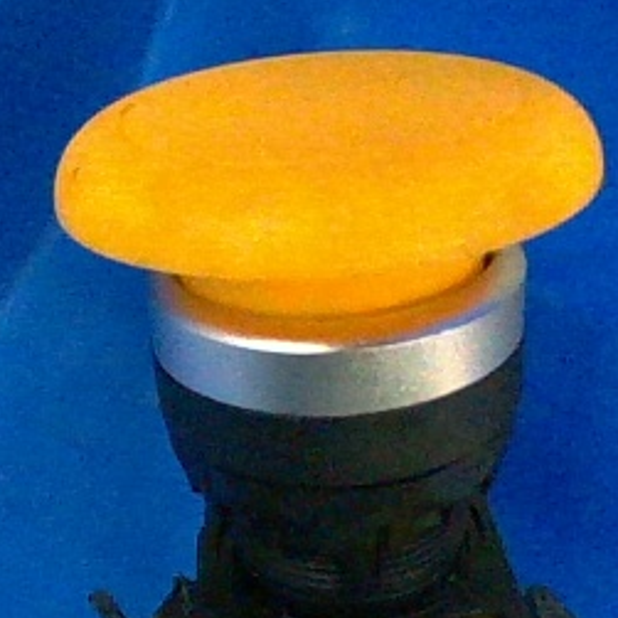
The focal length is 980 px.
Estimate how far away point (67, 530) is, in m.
0.343
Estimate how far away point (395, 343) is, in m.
0.069
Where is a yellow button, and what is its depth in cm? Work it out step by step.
Position in the image: (336, 183)
Endpoints: (57, 183), (597, 183)
Span in pixels = 597 - 57 = 540 px
Physical span ≈ 4.1 cm
Depth = focal length × physical span / span in pixels = 980 × 4.1 / 540 = 7.4 cm
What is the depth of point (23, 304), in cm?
38.5
